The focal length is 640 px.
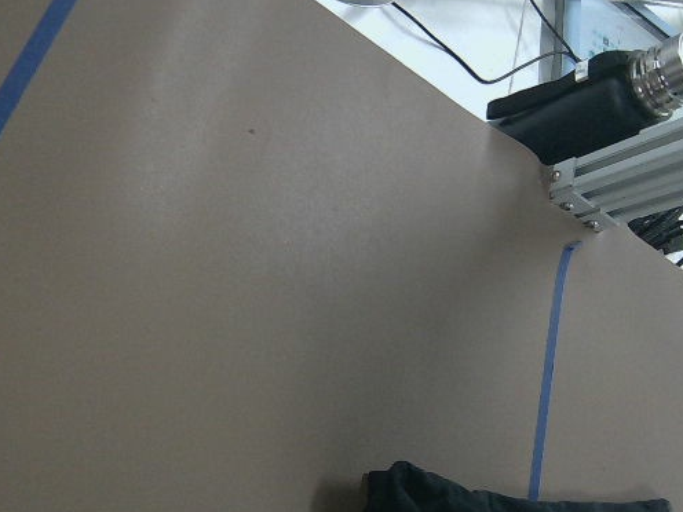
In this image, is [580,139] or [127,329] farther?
[580,139]

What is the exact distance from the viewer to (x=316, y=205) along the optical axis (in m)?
0.395

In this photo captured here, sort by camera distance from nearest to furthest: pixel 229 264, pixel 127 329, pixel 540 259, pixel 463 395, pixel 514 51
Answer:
pixel 127 329 < pixel 229 264 < pixel 463 395 < pixel 540 259 < pixel 514 51

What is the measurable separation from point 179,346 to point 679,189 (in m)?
0.367

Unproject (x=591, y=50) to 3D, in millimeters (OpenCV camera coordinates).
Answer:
(293, -242, 762)

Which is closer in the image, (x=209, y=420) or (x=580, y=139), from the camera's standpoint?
(x=209, y=420)

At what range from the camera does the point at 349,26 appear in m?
0.442

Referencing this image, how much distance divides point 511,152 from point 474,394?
196 millimetres

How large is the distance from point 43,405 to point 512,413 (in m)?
0.306

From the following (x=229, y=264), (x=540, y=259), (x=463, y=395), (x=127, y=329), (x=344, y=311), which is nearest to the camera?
(x=127, y=329)

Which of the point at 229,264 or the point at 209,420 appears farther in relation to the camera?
the point at 229,264

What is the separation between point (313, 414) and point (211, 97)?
7.58 inches

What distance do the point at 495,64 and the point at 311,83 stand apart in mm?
348

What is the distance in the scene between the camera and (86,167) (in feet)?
1.047

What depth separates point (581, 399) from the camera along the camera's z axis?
1.624 ft

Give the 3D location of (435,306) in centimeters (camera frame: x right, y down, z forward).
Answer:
(6.3, 3.4, 43.3)

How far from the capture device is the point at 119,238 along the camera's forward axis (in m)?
0.321

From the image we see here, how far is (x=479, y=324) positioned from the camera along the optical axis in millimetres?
452

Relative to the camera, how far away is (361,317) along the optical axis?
397 millimetres

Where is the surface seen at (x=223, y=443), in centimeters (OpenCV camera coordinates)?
(-6.1, 9.8, 33.0)

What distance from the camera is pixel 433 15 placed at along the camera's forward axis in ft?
2.144

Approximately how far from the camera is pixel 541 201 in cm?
51.7

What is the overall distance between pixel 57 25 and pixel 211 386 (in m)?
0.204
